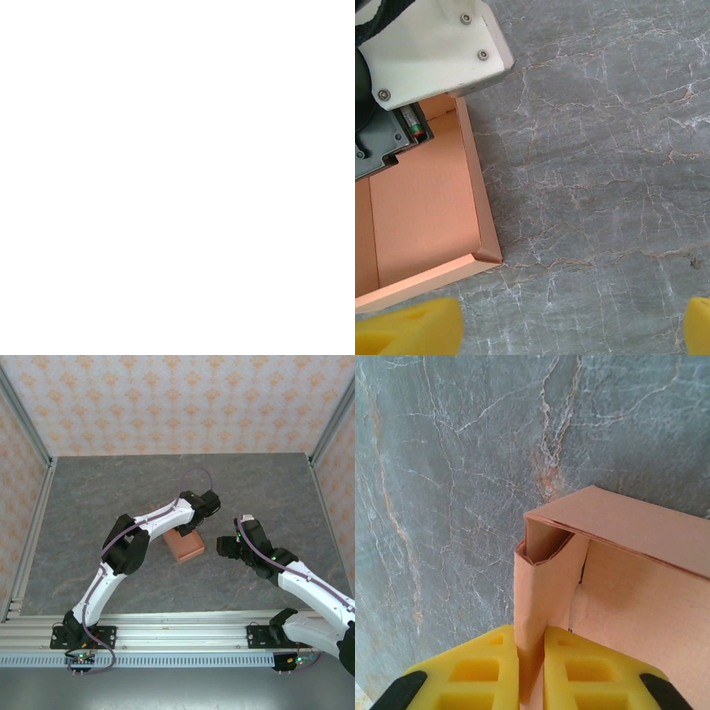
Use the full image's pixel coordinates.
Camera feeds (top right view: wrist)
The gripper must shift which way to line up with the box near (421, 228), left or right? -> I'm going with left.
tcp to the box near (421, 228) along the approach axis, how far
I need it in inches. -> The box near (421, 228): 5.4 inches.
